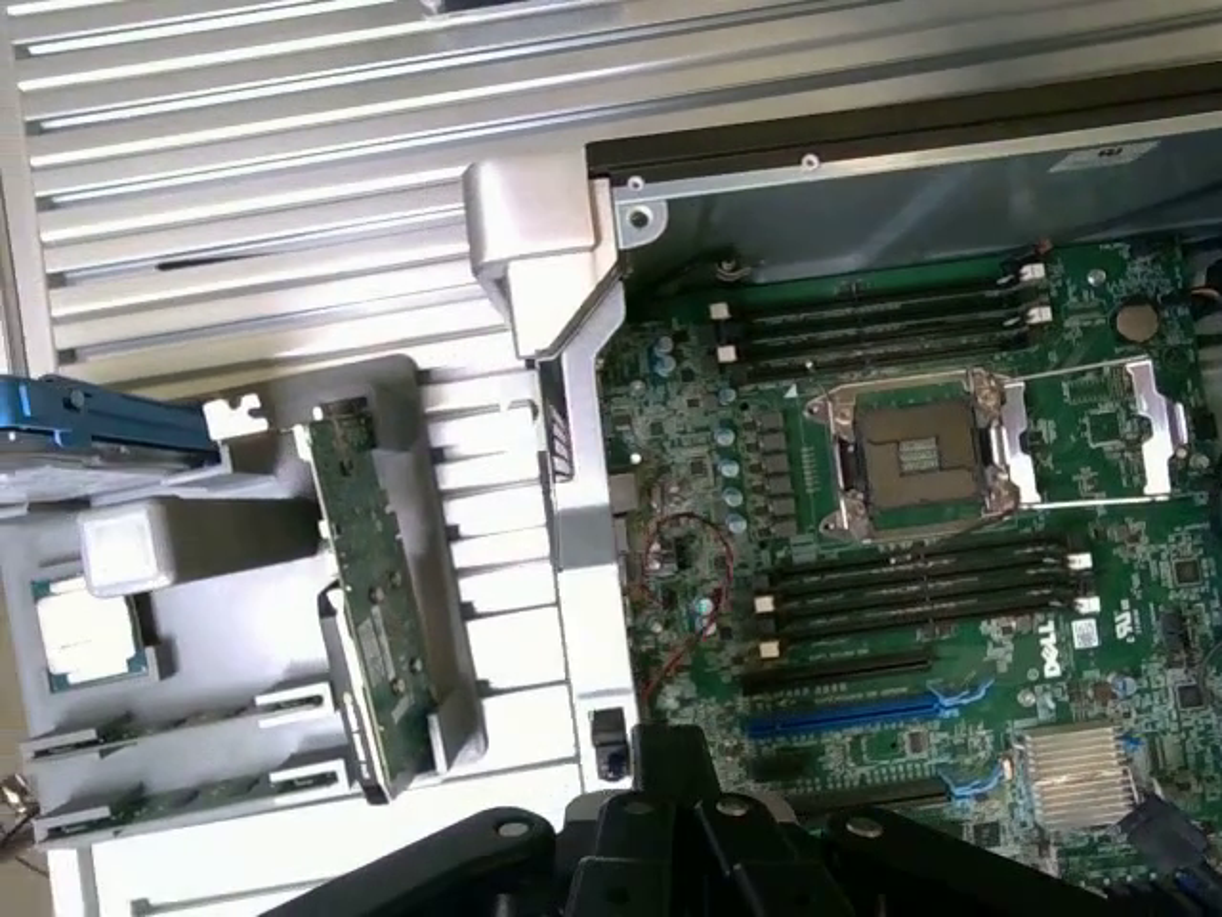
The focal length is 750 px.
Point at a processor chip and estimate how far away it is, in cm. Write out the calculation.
Position in the image: (919, 449)
Opposite edges: (864, 461), (977, 447)
Apparent span = √((977 - 864)² + (461 - 447)²) = 114 px
Physical span ≈ 5.5 cm
Distance = focal length × physical span / apparent span = 750 × 5.5 / 114 = 36.2 cm
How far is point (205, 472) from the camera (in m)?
0.336
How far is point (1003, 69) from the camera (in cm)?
37.7
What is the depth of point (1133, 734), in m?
0.354
